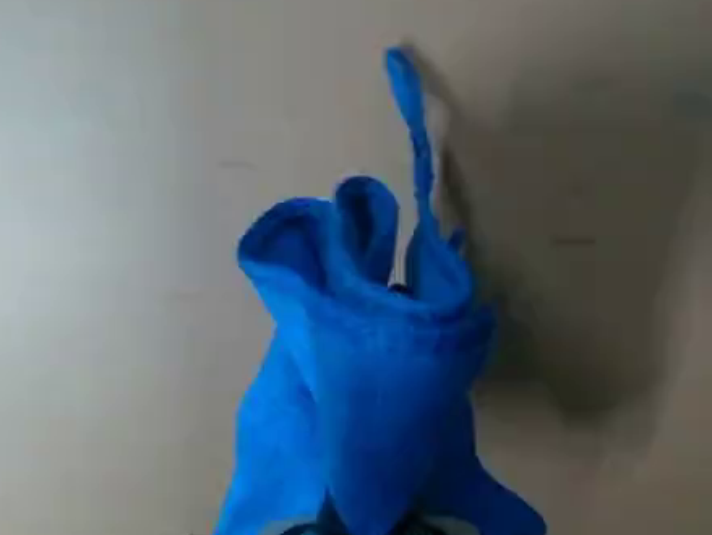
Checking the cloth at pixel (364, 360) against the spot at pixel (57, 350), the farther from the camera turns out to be the spot at pixel (57, 350).
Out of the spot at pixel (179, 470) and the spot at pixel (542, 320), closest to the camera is the spot at pixel (542, 320).
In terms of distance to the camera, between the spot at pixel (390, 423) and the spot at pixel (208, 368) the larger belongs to the spot at pixel (208, 368).
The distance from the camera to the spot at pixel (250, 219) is 0.226 m.
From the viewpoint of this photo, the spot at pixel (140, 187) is 0.223 m away.
